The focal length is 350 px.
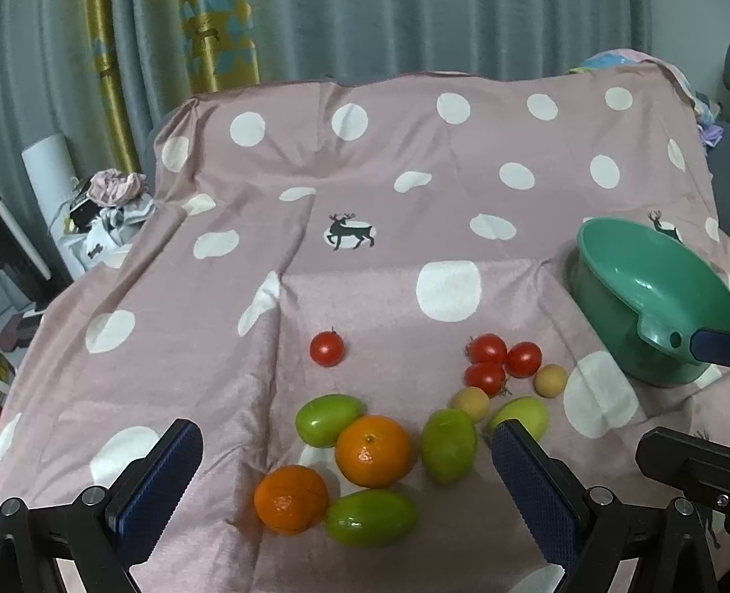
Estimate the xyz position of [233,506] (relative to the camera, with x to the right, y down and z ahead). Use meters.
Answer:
(-0.072, 0.116, 0.157)

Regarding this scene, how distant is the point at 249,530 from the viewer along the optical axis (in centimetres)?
15.2

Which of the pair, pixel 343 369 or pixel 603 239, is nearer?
pixel 343 369

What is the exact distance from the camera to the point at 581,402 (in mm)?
221

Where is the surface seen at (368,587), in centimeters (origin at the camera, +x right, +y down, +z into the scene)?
(0.4, 15.7, 14.0)

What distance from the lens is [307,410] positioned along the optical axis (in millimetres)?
215

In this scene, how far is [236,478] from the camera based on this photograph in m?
0.17

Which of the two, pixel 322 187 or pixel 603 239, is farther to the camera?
pixel 322 187

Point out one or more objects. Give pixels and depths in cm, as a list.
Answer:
- single cherry tomato (327, 349): 27.2 cm
- pink polka-dot cloth (408, 173): 59.0 cm

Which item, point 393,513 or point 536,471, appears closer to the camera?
point 536,471

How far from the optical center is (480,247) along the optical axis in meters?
0.41

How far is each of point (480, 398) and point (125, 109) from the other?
1197 mm

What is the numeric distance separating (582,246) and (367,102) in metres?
0.47

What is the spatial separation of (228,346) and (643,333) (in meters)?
0.35

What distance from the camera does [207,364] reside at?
285 mm

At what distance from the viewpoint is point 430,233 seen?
0.45 meters

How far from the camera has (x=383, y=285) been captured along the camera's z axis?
0.33 meters

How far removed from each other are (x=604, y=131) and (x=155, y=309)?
0.84 m
